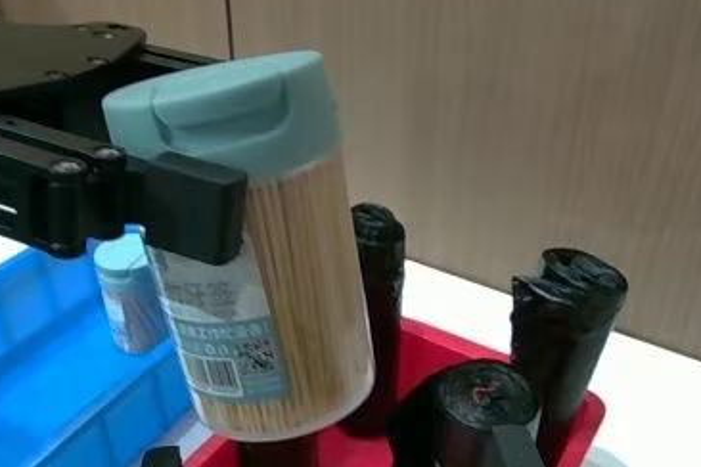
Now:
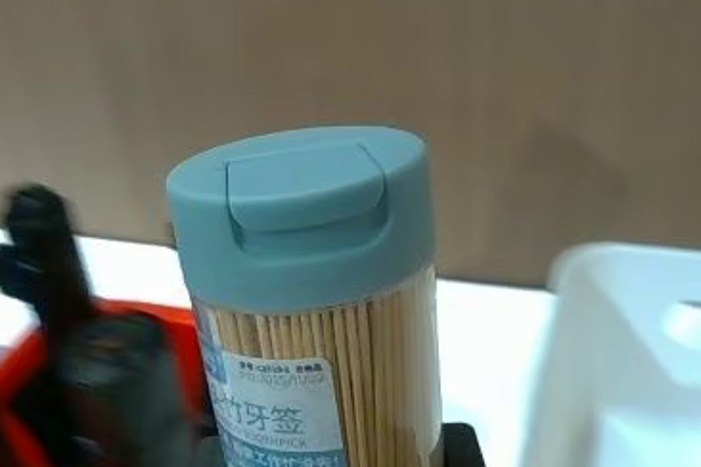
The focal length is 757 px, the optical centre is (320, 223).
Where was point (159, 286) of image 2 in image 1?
[415, 302]
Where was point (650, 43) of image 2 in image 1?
out of view
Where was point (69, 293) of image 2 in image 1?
[383, 309]
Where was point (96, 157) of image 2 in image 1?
[378, 169]
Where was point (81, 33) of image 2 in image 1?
[399, 55]
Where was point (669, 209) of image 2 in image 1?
out of view
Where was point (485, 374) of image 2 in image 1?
out of view
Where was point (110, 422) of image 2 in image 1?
[474, 460]
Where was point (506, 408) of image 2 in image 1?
out of view
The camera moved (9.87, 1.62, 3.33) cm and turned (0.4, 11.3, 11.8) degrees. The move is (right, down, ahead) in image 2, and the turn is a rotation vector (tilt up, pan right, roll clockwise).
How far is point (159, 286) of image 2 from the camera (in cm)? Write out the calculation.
In image 1: (415, 302)
Lens distortion: small
Without the rotation = (415, 302) rotated by (-0.4, -11.3, -11.8) degrees = (281, 301)
Disparity in x = 281 - 159 = 122 px
Pixels from centre = 281 - 320 = -39 px
Depth = (focal length * move right - pixels from centre * move ahead) / disparity = (757 * 9.87 - (-39) * 3.33) / 122 = (7471.59 - (-129.87)) / 122 = 7601.46 / 122 = 62.3 cm
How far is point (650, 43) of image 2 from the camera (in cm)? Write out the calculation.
In image 1: out of view, so can't triangulate
Depth ≈ 45.0 cm
